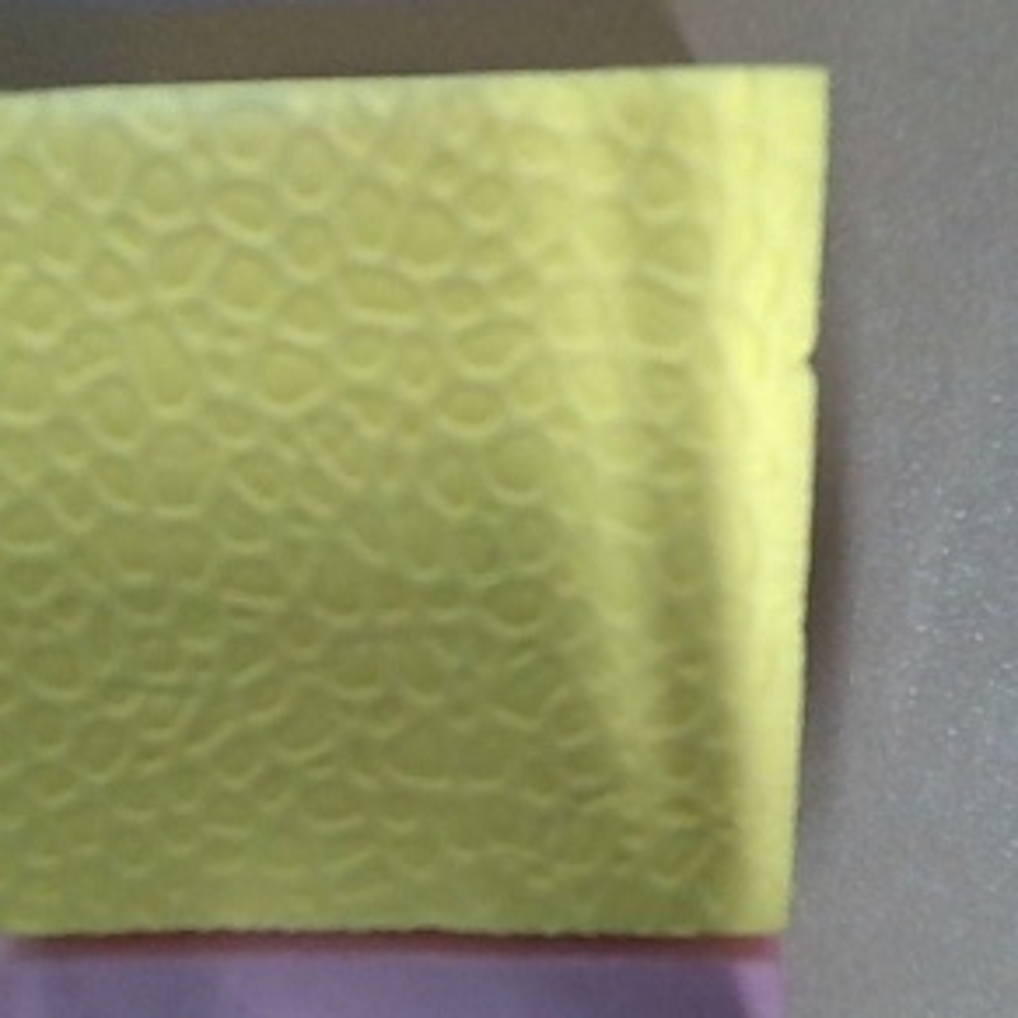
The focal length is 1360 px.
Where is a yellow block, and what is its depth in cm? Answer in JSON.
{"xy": [348, 428], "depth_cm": 8.7}
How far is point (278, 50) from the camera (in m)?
0.14
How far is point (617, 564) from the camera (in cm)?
8.9
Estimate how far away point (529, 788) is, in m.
0.10
